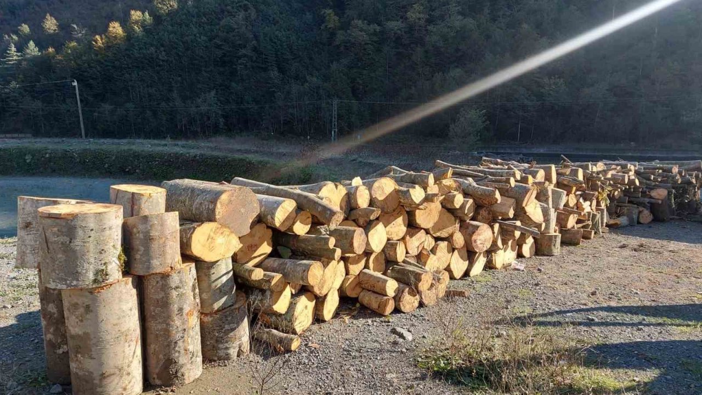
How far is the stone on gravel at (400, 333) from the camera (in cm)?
476.6
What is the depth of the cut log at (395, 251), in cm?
560.2
